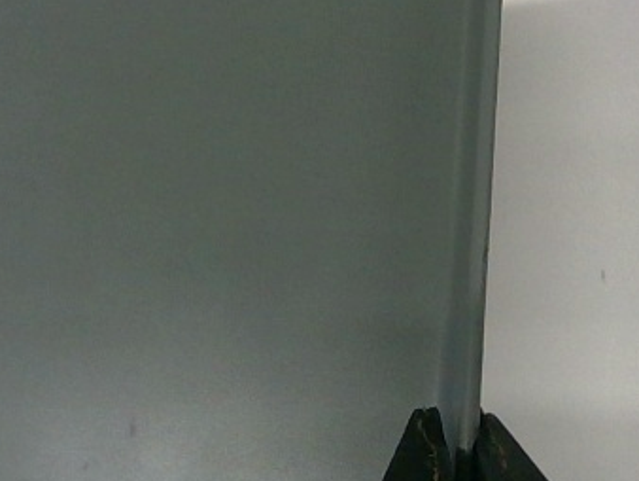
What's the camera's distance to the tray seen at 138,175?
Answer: Close to 15.2 centimetres.
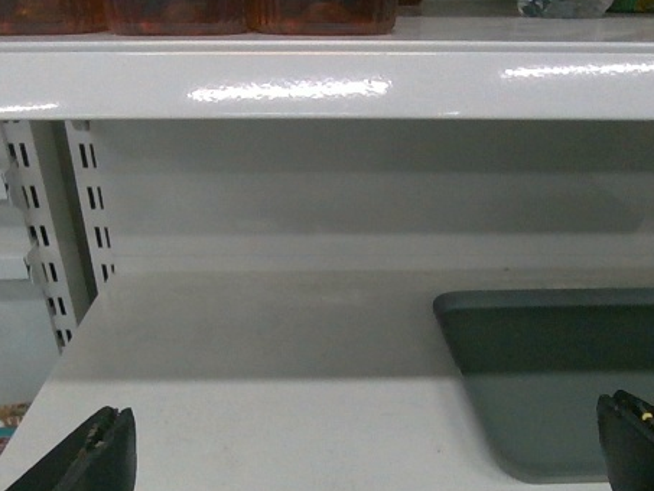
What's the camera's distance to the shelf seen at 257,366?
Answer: Close to 52.1 centimetres.
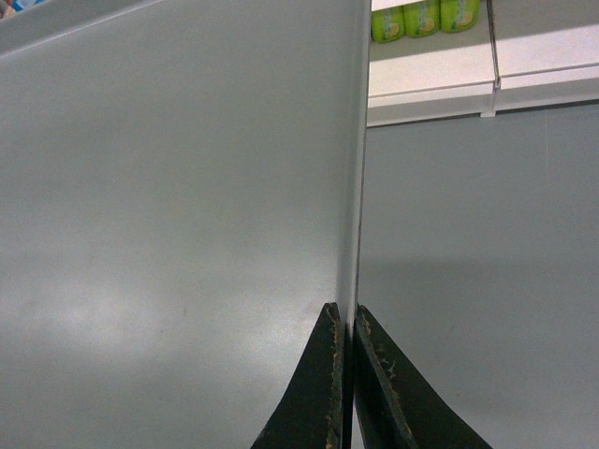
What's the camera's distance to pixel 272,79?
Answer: Close to 14.7 centimetres.
